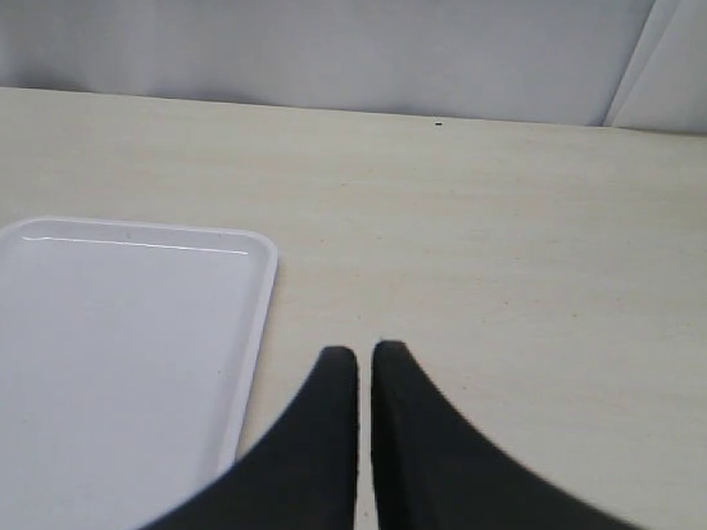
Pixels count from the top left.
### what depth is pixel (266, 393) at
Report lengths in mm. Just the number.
357

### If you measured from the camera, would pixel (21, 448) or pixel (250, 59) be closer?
pixel (21, 448)

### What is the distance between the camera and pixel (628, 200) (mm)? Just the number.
551

